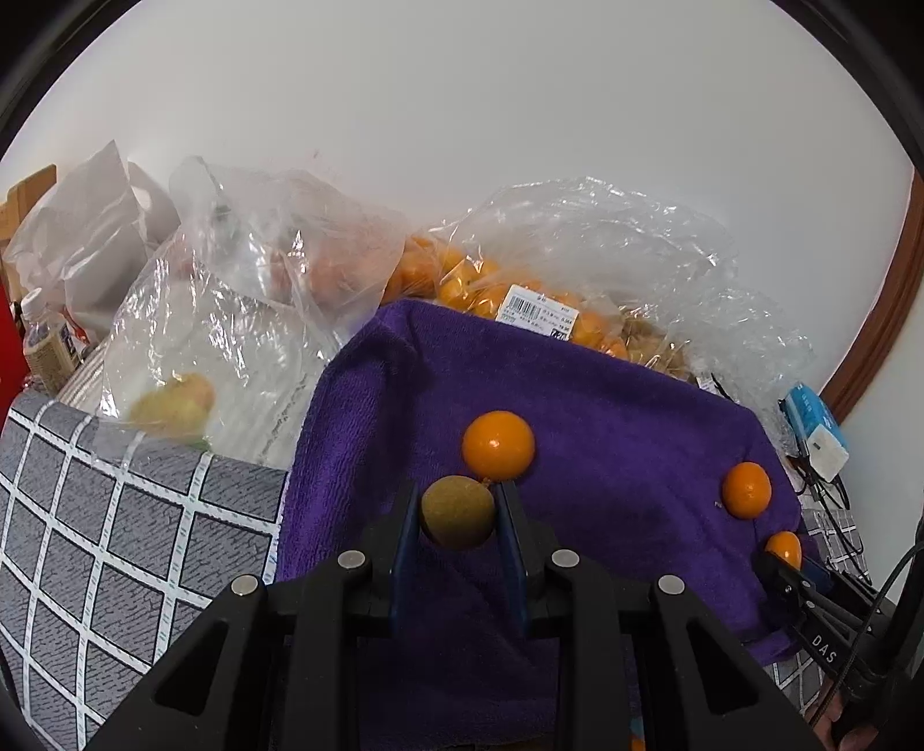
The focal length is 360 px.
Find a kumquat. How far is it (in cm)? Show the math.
Pixel: (498, 445)
Edge pixels: (461, 446), (536, 446)
Size in pixels = 536 - 461 = 75 px
Real size ≈ 3.5 cm
Distance from the camera = focal length · real size / size in pixels = 360 · 3.5 / 75 = 16.8 cm
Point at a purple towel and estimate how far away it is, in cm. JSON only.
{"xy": [607, 416], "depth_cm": 22.8}
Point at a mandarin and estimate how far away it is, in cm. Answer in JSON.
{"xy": [746, 490], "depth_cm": 17.6}
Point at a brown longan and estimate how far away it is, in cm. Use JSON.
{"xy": [457, 512], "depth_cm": 10.3}
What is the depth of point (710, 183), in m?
0.251
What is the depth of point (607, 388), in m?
0.229
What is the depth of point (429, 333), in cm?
20.6
